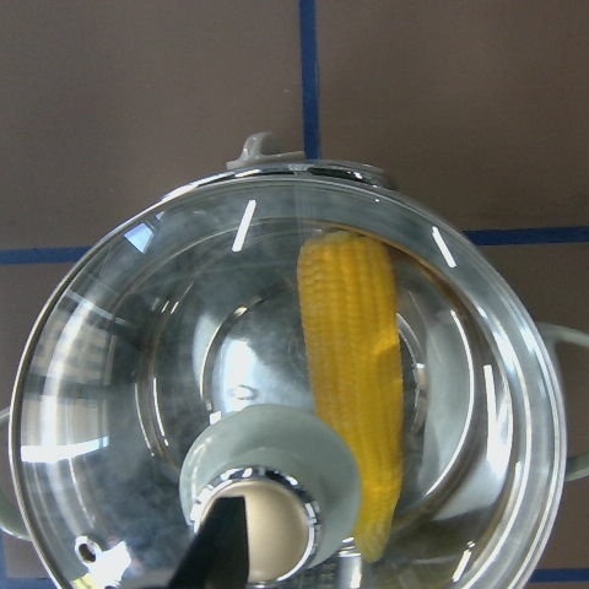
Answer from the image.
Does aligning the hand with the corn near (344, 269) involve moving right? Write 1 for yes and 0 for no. 0
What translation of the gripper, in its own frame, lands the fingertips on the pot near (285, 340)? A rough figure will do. 3 in left, 1 in up and 7 in forward
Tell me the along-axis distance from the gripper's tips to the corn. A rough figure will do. 5 in
